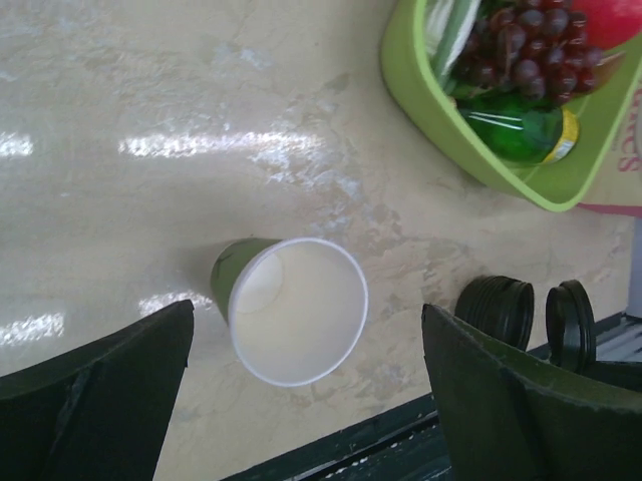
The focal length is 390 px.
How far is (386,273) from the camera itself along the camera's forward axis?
0.392 meters

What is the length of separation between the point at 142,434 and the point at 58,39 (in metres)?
0.256

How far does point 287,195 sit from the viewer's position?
0.331m

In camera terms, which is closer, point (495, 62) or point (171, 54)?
point (171, 54)

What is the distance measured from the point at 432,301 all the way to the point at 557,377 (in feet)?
1.179

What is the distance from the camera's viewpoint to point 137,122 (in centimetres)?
27.0

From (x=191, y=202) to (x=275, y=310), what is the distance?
0.358ft

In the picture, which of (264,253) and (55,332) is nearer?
(264,253)

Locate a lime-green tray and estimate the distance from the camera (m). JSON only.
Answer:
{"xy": [411, 90], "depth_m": 0.318}

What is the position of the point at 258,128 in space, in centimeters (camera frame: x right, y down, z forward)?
(-5.5, -9.2, 31.1)

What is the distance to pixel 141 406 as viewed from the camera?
0.105 m

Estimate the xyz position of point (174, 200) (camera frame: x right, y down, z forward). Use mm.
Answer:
(-113, -32, 288)

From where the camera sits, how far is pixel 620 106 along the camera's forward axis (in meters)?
0.416

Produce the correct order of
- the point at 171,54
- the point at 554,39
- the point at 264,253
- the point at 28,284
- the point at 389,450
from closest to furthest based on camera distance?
1. the point at 264,253
2. the point at 28,284
3. the point at 171,54
4. the point at 554,39
5. the point at 389,450

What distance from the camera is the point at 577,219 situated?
21.40 inches

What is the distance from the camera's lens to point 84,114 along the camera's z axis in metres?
0.255

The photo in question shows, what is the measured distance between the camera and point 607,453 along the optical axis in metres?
0.053

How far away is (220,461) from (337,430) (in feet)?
0.382
